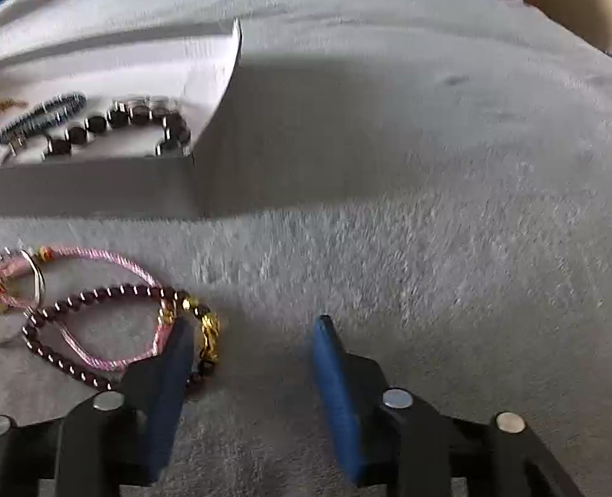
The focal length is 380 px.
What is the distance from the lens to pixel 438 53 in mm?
342

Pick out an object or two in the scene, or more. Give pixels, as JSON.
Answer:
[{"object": "maroon bead bracelet", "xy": [102, 295]}]

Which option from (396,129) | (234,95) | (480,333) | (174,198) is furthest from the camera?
(234,95)

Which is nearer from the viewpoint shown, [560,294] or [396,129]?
[560,294]

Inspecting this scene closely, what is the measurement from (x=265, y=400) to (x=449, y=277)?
0.089 m

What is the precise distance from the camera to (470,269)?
155 millimetres

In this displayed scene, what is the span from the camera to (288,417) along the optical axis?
0.366 feet

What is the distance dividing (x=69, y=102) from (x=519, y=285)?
315mm

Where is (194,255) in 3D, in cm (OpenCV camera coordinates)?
(-4.6, 0.3, 15.2)

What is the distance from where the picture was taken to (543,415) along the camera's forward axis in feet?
0.362

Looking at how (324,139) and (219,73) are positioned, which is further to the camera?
(219,73)

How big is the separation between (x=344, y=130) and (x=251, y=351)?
148 mm

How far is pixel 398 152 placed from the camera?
0.689ft

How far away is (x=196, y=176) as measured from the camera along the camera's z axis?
0.151 metres

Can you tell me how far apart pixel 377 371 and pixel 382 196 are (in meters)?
0.107

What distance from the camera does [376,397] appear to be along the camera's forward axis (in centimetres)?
8.4

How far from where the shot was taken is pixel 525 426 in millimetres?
69

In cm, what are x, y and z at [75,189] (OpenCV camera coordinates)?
(-10.2, -2.6, 14.7)
